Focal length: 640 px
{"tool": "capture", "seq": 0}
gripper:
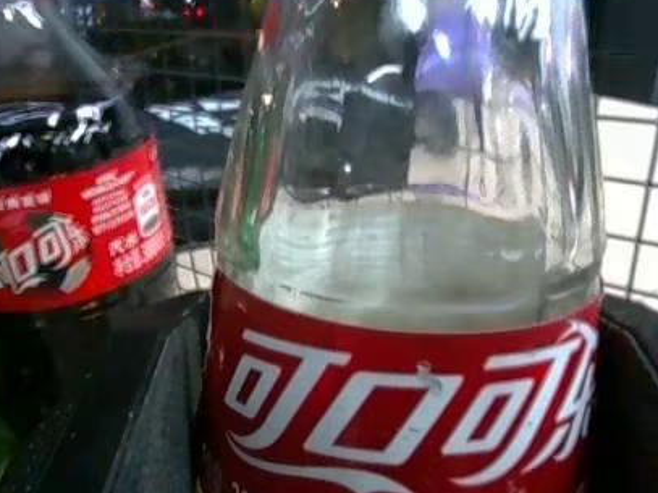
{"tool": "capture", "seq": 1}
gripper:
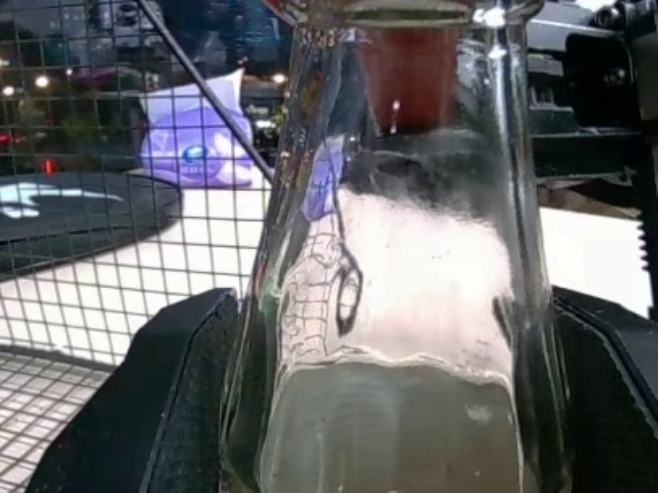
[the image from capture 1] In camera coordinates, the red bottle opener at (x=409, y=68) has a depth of 76 millimetres.
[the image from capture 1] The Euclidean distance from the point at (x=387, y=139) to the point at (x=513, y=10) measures 21 millimetres.
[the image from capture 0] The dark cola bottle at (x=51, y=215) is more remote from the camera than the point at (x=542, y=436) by 76 millimetres.
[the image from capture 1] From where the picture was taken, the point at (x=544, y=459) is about 74 millimetres away.
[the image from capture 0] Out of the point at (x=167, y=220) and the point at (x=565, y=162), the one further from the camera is the point at (x=167, y=220).
